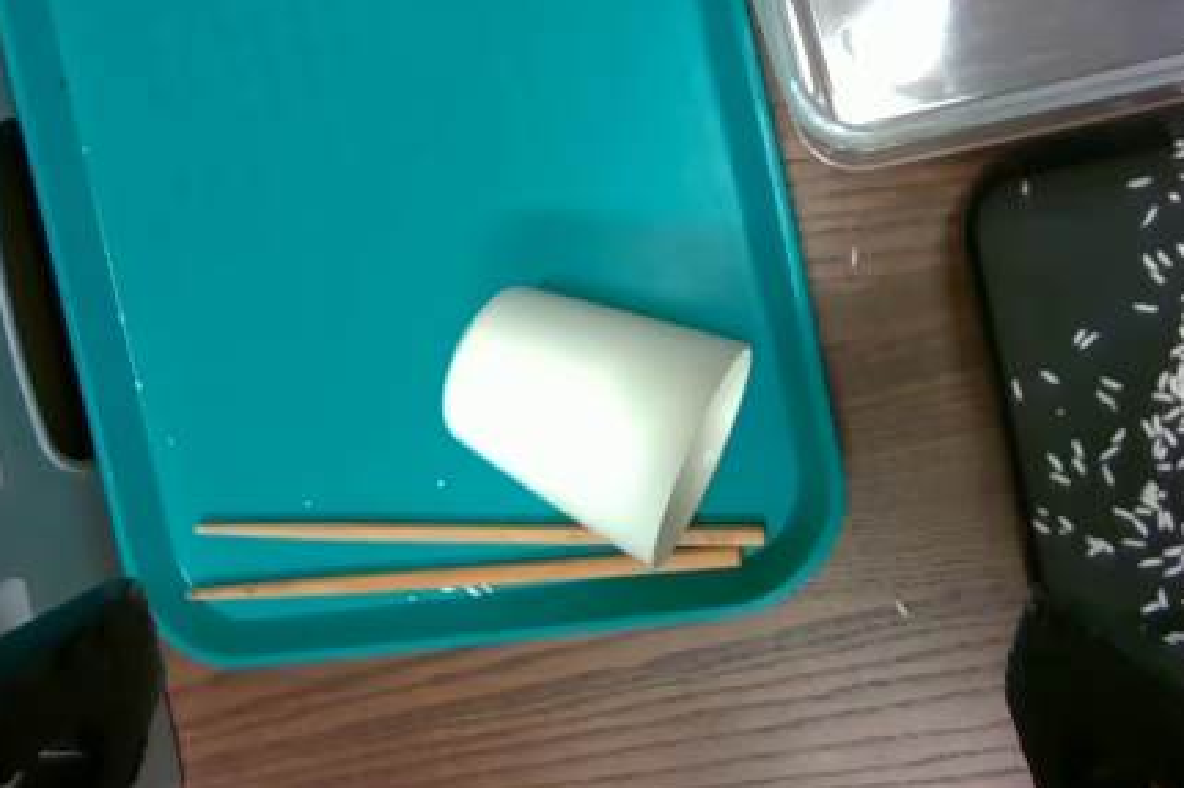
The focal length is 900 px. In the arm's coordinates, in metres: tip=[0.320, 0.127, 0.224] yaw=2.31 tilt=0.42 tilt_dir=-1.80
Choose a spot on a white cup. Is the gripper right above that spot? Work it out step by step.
White cup: pixel (592, 399)
Spot straight below the gripper: (738, 356)
Offset right in the picture: about -0.041 m
Offset up in the picture: about -0.010 m
Picture right, in the arm's axes = (cos(yaw), sin(yaw)) = (cos(2.31), sin(2.31)) = (-0.674, 0.739)
Picture up, in the arm's axes = (-sin(yaw), cos(yaw)) = (-0.739, -0.674)
Move = offset right * picture right + offset up * picture up = -0.041 * (-0.674, 0.739) + (-0.010) * (-0.739, -0.674) = (0.035, -0.024) m
New position = tip + move = (0.320, 0.127) + (0.035, -0.024) = (0.355, 0.103) m
Length of the move = sqrt(0.035^2 + (-0.024)^2) = 0.042 m
Lined up (within 0.02 m)? 0.042 >= 0.02, so no
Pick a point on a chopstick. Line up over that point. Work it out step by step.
Chopstick: pixel (506, 569)
Spot straight below the gripper: (738, 356)
Offset right in the picture: about -0.089 m
Offset up in the picture: about -0.090 m
Picture right, in the arm's axes = (cos(yaw), sin(yaw)) = (cos(2.31), sin(2.31)) = (-0.674, 0.739)
Picture up, in the arm's axes = (-sin(yaw), cos(yaw)) = (-0.739, -0.674)
Move = offset right * picture right + offset up * picture up = -0.089 * (-0.674, 0.739) + (-0.090) * (-0.739, -0.674) = (0.126, -0.005) m
New position = tip + move = (0.320, 0.127) + (0.126, -0.005) = (0.446, 0.122) m
Length of the move = sqrt(0.126^2 + (-0.005)^2) = 0.126 m
Already lined up (within 0.02 m)? 0.126 >= 0.02, so no
